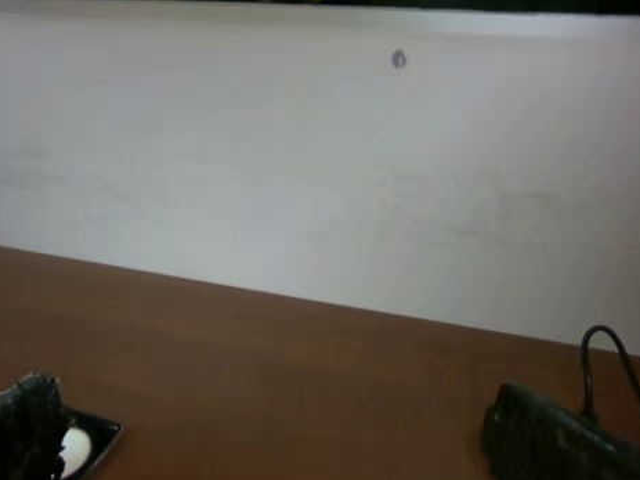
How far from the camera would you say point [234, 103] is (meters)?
0.583
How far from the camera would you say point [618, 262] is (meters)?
0.575
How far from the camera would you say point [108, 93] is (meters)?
0.605
